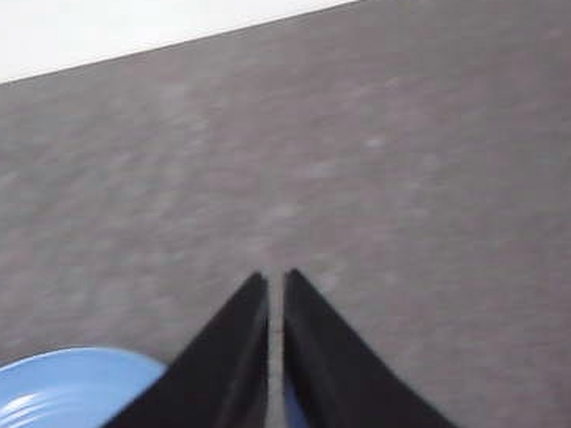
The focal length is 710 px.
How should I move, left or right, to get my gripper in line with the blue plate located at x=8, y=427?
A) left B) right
A

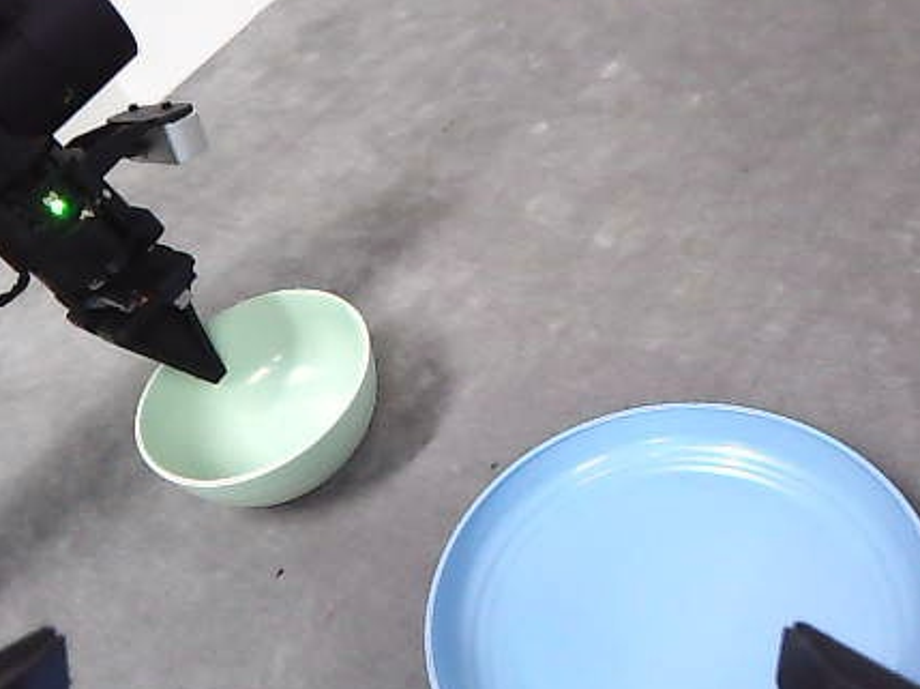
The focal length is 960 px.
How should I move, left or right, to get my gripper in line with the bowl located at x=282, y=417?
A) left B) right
A

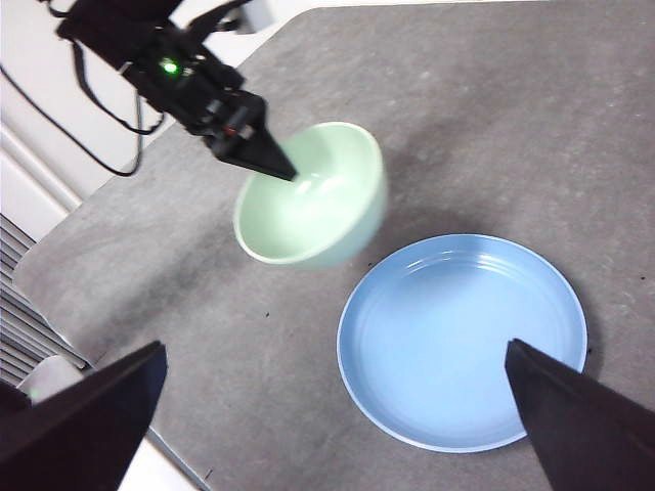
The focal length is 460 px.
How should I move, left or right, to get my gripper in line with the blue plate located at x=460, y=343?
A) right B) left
A

